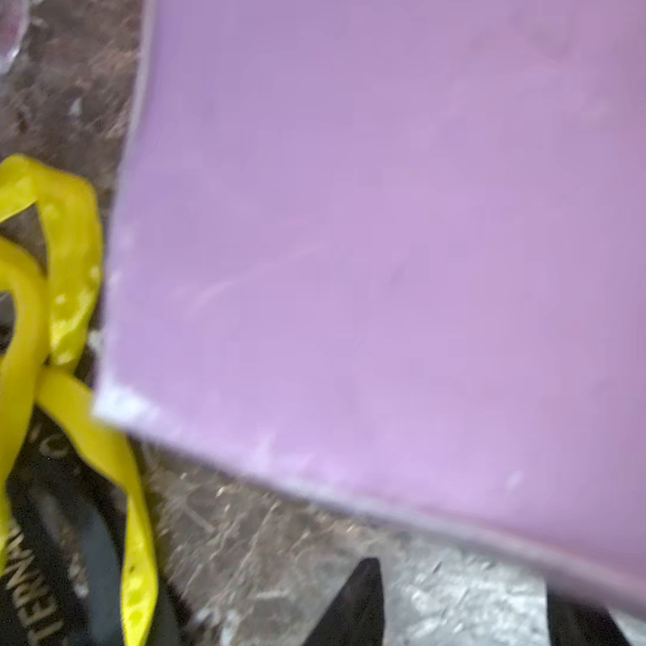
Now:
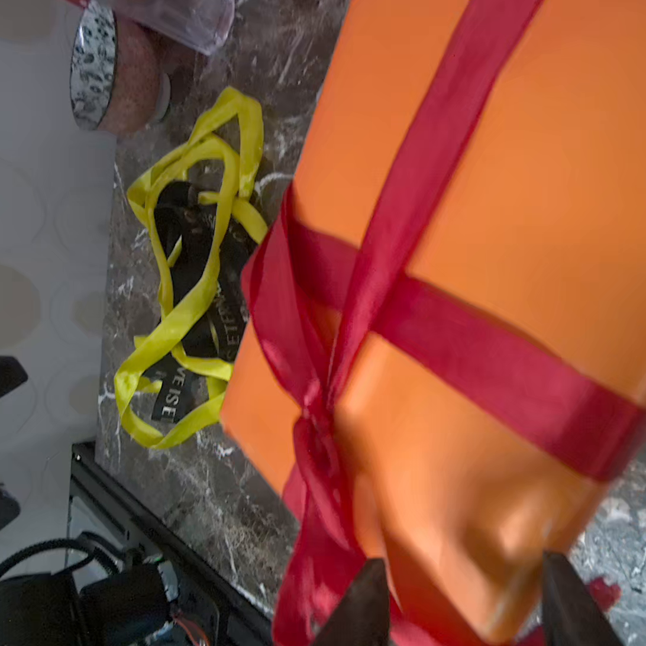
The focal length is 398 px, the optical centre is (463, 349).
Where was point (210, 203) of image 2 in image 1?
out of view
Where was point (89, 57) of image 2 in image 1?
out of view
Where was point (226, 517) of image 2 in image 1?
out of view
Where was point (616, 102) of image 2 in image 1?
out of view
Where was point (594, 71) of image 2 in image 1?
out of view
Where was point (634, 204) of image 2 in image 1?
out of view
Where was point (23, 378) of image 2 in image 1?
out of view
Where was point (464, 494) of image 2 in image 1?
out of view
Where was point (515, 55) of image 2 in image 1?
out of view
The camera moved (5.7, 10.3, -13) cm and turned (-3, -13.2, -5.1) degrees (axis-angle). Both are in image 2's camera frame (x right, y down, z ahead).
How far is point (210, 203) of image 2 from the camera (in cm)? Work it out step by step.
Match in image 1: out of view, so can't triangulate
Depth ~ 35.1 cm
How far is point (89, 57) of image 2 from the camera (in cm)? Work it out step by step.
Match in image 1: out of view, so can't triangulate
Depth ~ 41.6 cm
